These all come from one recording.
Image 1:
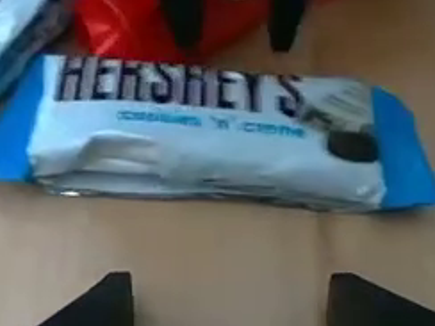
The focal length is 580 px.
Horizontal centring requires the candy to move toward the right.
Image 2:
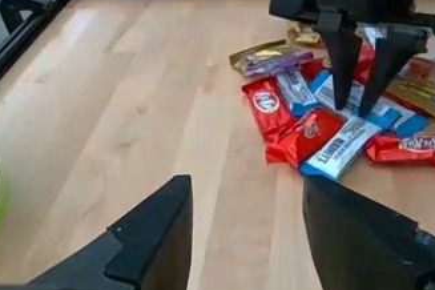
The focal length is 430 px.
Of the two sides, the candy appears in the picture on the right.
